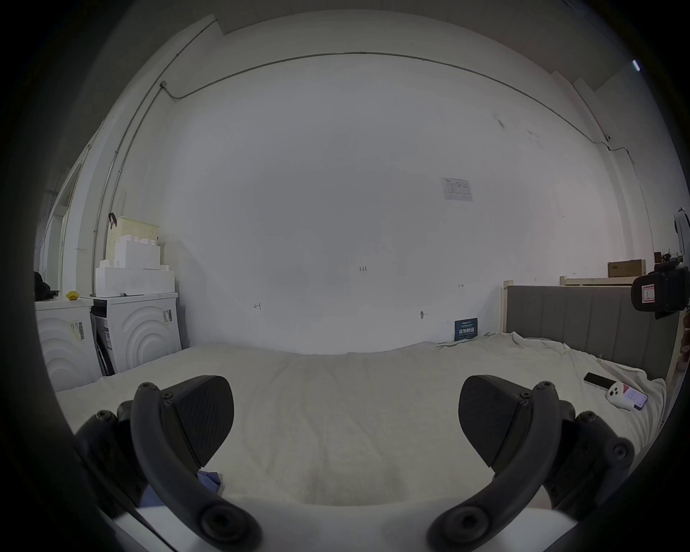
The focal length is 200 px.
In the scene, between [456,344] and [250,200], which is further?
[250,200]

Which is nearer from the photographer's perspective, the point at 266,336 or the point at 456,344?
the point at 456,344

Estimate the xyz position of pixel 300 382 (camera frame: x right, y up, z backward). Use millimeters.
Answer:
(-172, -408, -706)

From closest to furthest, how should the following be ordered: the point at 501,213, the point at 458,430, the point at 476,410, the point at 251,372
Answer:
the point at 476,410, the point at 458,430, the point at 251,372, the point at 501,213

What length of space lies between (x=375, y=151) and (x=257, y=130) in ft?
2.97

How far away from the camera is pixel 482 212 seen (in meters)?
1.15

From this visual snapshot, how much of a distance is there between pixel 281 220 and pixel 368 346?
916 millimetres

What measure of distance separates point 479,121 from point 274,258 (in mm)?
2006

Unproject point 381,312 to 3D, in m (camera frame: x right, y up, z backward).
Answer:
(0.203, -0.203, -1.146)

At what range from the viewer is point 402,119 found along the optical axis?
1174 mm

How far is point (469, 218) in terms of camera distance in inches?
45.48

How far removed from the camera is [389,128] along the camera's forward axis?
3.851ft

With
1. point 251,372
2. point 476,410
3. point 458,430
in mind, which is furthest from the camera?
point 251,372

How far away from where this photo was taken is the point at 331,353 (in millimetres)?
1140

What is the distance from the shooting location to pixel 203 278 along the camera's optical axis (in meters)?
1.18

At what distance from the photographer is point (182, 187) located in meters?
1.20

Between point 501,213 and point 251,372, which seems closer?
point 251,372

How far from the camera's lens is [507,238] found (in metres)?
1.15

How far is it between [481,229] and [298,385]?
1.39 m

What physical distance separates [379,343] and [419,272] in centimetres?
47.7

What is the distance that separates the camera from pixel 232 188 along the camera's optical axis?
118.6 centimetres

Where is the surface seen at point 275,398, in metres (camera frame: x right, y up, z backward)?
(-0.234, -0.404, -0.574)

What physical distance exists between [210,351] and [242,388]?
0.53 meters
